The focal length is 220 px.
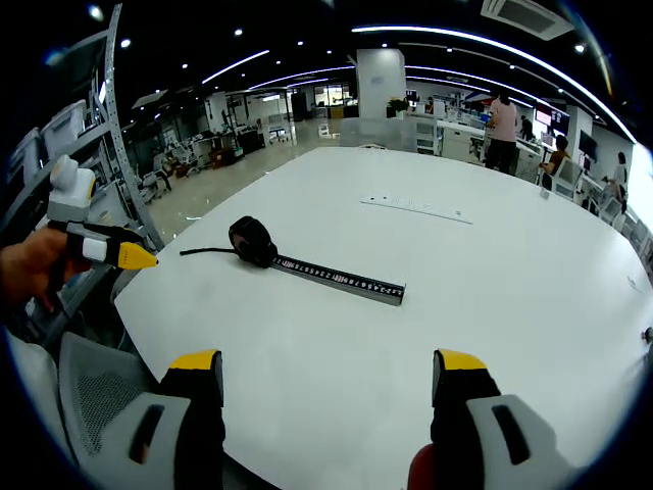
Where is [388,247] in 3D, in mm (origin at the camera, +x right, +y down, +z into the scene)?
(108, -10, 396)

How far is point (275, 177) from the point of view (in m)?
0.762

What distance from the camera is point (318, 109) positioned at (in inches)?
205.54

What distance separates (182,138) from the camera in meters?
4.331

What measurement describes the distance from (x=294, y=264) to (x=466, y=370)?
0.319 meters

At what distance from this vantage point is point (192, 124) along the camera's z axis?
14.391ft

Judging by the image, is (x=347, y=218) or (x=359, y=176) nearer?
(x=347, y=218)

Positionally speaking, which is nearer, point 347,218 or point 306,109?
point 347,218

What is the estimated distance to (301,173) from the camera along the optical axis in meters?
0.767

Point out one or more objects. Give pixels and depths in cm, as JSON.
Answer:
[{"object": "white power strip", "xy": [418, 208], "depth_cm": 49.9}, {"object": "black tape measure", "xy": [251, 240], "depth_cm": 35.1}]

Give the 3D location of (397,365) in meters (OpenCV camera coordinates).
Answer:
(0.081, 0.137, 0.227)

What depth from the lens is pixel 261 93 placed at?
186.81 inches

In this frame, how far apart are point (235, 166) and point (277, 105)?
2720mm

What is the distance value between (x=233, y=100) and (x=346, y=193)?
639.0 centimetres

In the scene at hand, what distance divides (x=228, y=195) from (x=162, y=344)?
2918 millimetres

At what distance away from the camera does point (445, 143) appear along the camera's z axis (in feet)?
7.819

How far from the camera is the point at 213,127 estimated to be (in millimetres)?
4537

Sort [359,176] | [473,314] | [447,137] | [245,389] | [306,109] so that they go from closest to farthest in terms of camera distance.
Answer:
1. [245,389]
2. [473,314]
3. [359,176]
4. [447,137]
5. [306,109]
